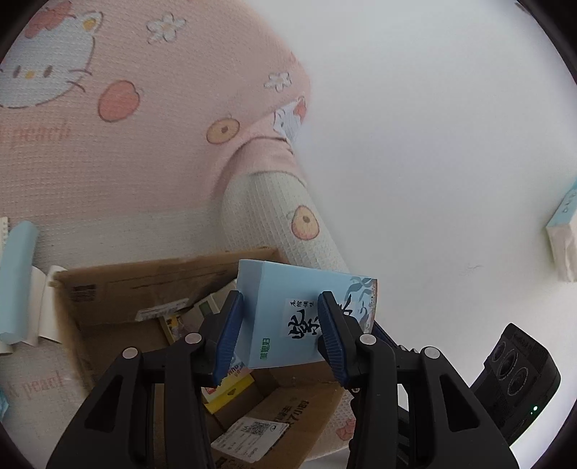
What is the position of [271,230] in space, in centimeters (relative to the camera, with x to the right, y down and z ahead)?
(-2.3, -1.4, 34.8)

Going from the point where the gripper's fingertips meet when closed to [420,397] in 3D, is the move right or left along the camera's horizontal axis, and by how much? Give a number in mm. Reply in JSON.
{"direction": "right", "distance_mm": 44}

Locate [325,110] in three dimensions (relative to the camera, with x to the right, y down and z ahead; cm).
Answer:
(8.9, -28.9, 43.2)

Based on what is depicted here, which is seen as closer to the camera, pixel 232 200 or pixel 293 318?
pixel 293 318

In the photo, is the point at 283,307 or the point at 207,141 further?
the point at 207,141

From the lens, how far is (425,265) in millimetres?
376

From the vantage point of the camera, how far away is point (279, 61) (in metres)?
0.323

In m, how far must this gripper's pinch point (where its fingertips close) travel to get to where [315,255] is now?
0.206

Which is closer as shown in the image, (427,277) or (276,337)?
(276,337)

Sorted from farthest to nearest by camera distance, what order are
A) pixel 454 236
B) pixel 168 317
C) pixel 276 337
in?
1. pixel 454 236
2. pixel 168 317
3. pixel 276 337

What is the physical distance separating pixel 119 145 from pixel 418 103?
0.557 meters

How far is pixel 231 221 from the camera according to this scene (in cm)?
38.1

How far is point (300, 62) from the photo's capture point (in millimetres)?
420

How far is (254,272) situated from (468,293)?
1.505ft

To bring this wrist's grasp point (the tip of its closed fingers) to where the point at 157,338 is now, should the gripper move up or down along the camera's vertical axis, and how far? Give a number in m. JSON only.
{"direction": "down", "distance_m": 0.109}

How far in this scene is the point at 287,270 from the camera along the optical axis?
4.27 inches

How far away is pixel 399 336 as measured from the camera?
39.6cm

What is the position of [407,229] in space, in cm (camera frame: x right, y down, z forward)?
(23.9, -1.9, 38.8)

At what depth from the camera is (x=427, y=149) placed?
0.351 m

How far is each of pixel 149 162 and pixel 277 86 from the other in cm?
27.9

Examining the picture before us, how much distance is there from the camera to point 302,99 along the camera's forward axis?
1.362 ft

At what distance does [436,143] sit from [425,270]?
259 mm

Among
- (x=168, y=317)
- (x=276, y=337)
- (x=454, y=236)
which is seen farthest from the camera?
(x=454, y=236)

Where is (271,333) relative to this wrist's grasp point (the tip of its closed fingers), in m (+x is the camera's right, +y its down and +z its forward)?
(-0.007, 0.015, -0.022)

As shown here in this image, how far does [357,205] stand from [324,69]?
0.343 meters

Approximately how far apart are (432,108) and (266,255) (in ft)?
1.474

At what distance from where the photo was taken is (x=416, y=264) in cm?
38.4
